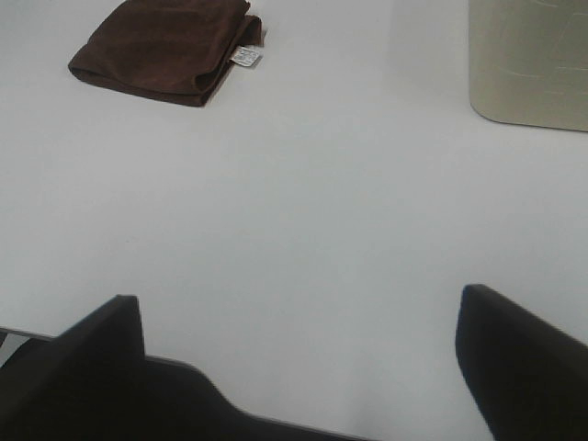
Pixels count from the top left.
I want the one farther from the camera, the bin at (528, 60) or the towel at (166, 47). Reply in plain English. Seen from the camera, of the bin at (528, 60) and the towel at (166, 47) the further one is the towel.
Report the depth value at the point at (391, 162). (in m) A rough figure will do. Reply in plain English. Relative to the camera, the point at (391, 162) sits at a depth of 0.42 m.
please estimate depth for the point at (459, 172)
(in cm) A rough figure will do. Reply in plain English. From where the picture was taken, the point at (459, 172) is about 41 cm away.
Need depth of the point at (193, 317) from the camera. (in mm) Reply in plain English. Along the camera's viewing axis, the point at (193, 317) is 348 mm out.
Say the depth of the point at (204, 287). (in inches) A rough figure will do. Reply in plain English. The camera is separated from the point at (204, 287) by 14 in.
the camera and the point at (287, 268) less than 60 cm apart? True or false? True
